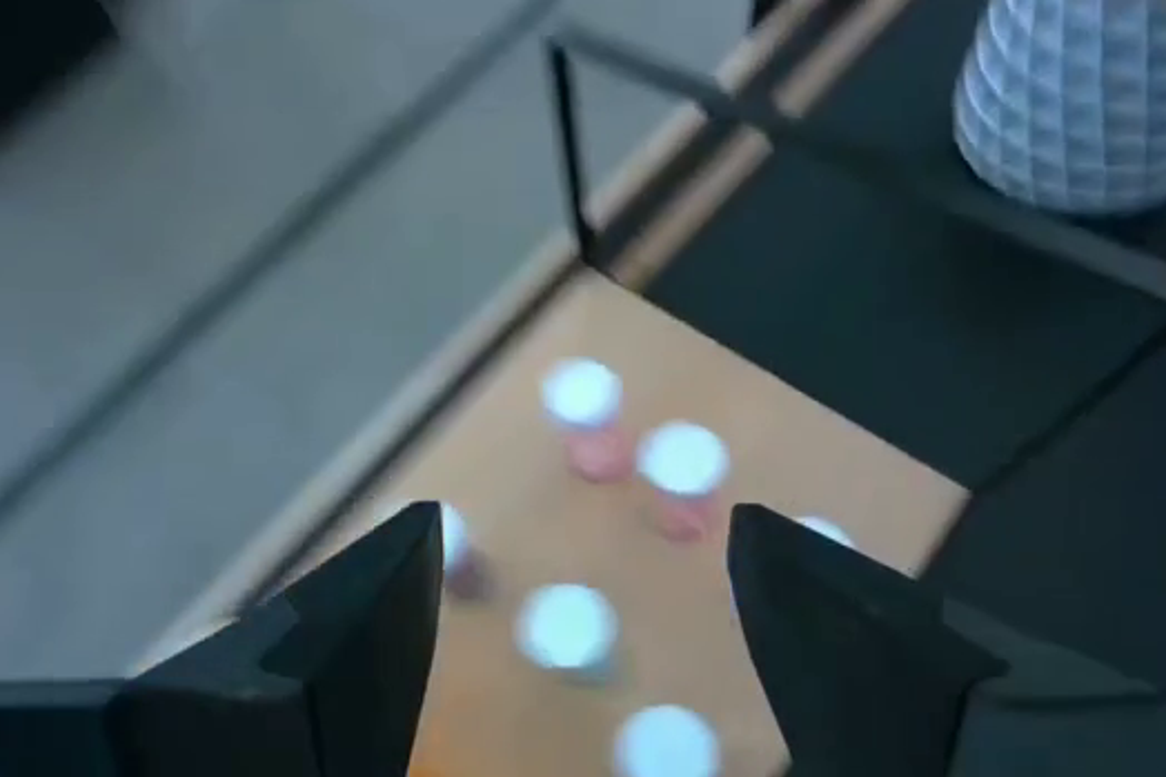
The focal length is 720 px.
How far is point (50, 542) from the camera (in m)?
1.378
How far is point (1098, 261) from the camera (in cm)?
17.2
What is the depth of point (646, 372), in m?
0.329
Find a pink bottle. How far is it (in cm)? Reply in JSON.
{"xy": [584, 386], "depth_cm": 26.2}
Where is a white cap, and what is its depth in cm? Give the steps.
Location: (666, 744)
Edge pixels: (615, 753), (717, 753)
Span in pixels = 717 - 615 = 102 px
Actual span: about 2.9 cm
Distance from the camera = focal length * actual span / span in pixels = 720 * 2.9 / 102 = 20.5 cm
